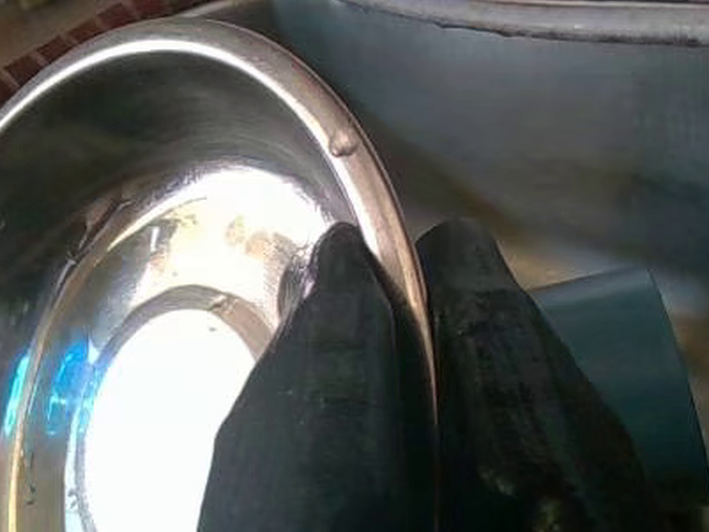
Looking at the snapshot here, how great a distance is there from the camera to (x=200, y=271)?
0.528 ft

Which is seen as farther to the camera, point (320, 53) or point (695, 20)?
point (320, 53)

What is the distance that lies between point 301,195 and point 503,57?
0.506 feet

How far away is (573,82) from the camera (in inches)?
9.72

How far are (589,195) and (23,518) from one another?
22.3 cm

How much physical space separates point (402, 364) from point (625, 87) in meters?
0.189

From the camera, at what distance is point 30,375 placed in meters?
0.183

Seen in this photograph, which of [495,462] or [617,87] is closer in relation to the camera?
[495,462]

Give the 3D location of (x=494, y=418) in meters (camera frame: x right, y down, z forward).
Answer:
(0.012, 0.013, 0.064)

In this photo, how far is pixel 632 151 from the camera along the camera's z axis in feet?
0.821

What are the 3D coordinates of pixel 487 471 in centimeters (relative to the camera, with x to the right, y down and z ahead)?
(1.1, 1.7, 6.1)

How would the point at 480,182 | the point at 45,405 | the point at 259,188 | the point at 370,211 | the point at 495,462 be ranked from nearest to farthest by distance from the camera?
the point at 495,462 < the point at 370,211 < the point at 259,188 < the point at 45,405 < the point at 480,182

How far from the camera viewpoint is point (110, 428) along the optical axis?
0.172 m

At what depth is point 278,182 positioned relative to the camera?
14.4 cm

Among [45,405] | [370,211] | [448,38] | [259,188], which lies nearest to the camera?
[370,211]

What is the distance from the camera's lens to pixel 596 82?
0.240 metres

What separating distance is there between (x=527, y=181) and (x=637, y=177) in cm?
5.5

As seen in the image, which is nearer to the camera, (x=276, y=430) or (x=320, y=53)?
(x=276, y=430)

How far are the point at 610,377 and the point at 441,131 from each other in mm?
148

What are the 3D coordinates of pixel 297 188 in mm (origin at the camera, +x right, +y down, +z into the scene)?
(-11, -15, 140)

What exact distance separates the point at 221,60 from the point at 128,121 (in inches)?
1.78

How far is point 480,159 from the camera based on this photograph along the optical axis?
12.47 inches

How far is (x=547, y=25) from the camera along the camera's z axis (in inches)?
9.01
